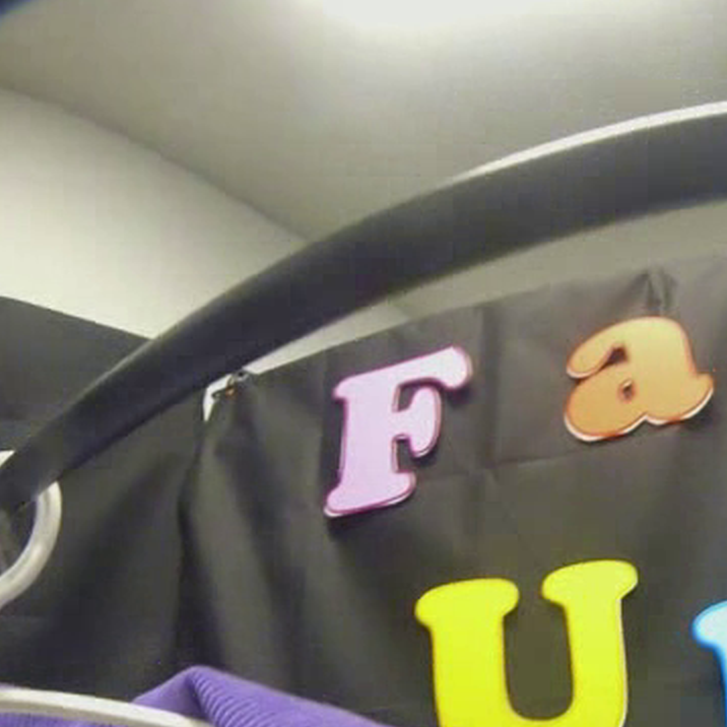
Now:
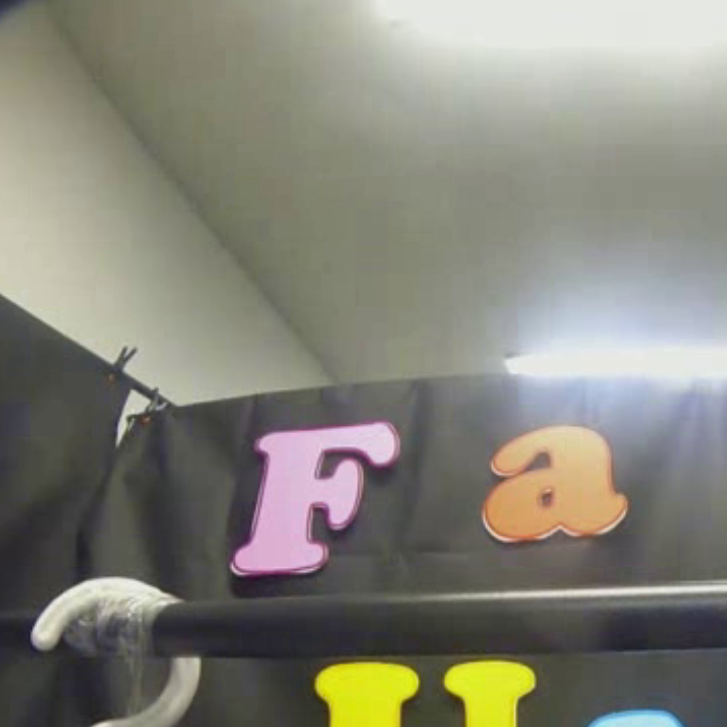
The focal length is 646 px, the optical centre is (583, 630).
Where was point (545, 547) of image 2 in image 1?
[632, 440]
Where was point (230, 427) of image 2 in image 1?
[309, 383]
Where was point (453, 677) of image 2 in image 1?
[552, 584]
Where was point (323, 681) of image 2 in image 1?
[423, 605]
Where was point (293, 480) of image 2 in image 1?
[372, 418]
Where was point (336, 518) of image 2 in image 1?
[418, 446]
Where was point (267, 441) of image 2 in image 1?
[343, 387]
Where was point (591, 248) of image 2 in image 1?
hidden
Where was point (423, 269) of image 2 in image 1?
hidden
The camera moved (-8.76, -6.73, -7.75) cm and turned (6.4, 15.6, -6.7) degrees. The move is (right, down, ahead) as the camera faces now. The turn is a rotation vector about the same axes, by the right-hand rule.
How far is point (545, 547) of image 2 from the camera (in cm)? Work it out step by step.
Same point in image 1: (632, 440)
Lens distortion: too large to triangulate
Estimated depth ≈ 100.5 cm
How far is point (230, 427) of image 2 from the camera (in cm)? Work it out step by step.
Same point in image 1: (309, 383)
Lens distortion: too large to triangulate
Estimated depth ≈ 109.4 cm
